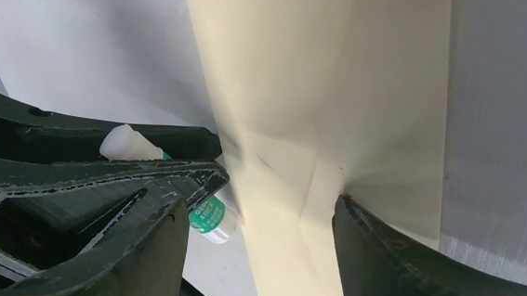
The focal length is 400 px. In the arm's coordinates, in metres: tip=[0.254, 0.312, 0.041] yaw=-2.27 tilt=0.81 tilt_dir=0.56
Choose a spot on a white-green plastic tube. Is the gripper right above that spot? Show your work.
White-green plastic tube: at (125, 146)
Spot straight below the gripper: (307, 172)
Offset right in the picture ~ -0.061 m
Offset up in the picture ~ 0.006 m
Picture right, in the arm's axes = (cos(yaw), sin(yaw)) = (cos(-2.27), sin(-2.27)) = (-0.644, -0.765)
Picture up, in the arm's axes = (-sin(yaw), cos(yaw)) = (0.765, -0.644)
Move = offset right * picture right + offset up * picture up = -0.061 * (-0.644, -0.765) + 0.006 * (0.765, -0.644) = (0.044, 0.043) m
Goal = tip + move = (0.254, 0.312) + (0.044, 0.043) = (0.298, 0.355) m
Length of the move = sqrt(0.044**2 + 0.043**2) = 0.062 m
Lined up (within 0.02 m)? 0.062 >= 0.02, so no
